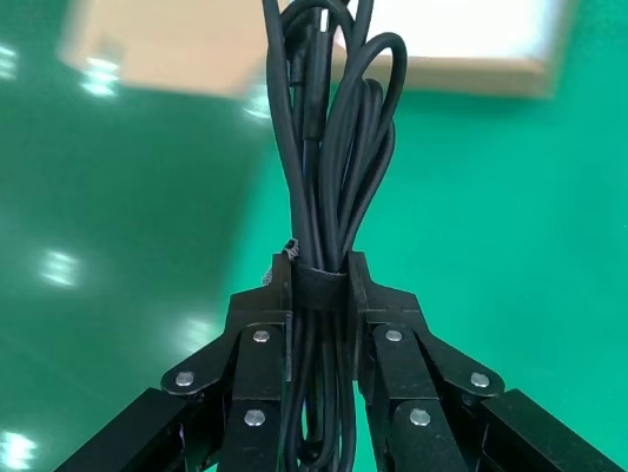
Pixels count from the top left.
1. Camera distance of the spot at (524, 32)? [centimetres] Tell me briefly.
Relative to the camera, the spot at (524, 32) sits at a depth of 35.4 centimeters.
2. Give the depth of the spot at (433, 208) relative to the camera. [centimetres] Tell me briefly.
From the viewpoint of this photo, the spot at (433, 208) is 38.5 centimeters away.
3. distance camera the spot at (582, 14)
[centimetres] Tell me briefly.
The distance from the camera to the spot at (582, 14) is 34.6 centimeters.
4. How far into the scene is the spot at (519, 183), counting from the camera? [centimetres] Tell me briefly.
From the lens, the spot at (519, 183) is about 35.8 centimeters away.
